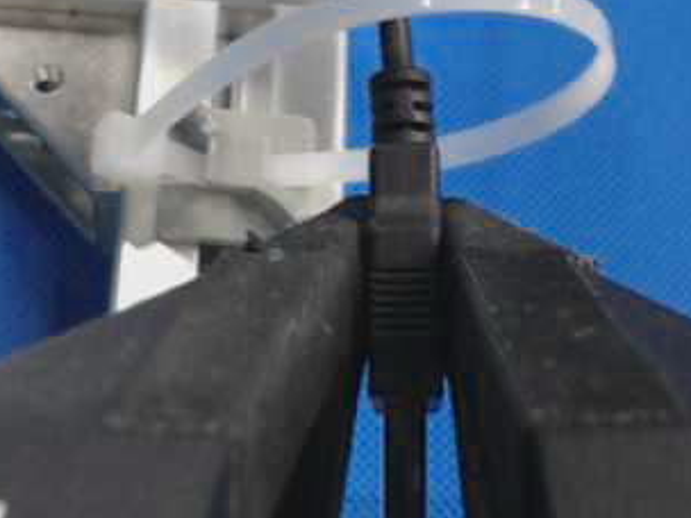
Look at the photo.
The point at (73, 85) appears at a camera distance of 21 centimetres.
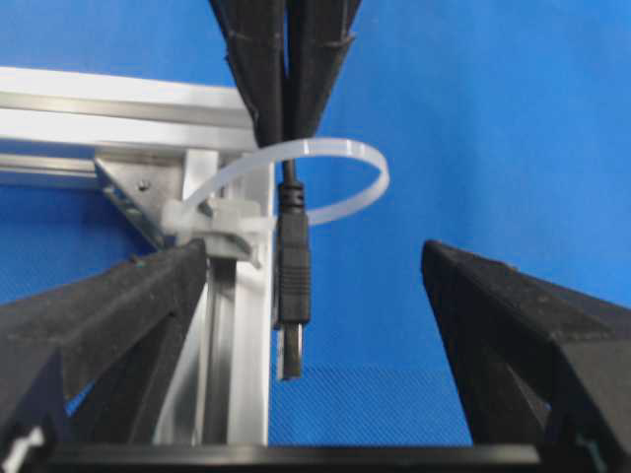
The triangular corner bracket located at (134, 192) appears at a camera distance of 20 centimetres.
